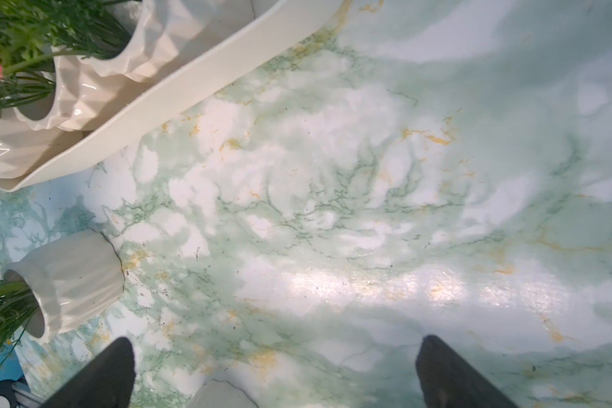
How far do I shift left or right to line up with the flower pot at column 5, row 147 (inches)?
Left: 8.2 inches
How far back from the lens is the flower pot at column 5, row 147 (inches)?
9.2 inches
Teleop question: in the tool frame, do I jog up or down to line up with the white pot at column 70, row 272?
Down
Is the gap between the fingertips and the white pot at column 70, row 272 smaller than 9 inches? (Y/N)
N
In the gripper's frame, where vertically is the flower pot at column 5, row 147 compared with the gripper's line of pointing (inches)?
Up: 0.3 inches
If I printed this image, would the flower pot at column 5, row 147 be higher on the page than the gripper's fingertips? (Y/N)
Y
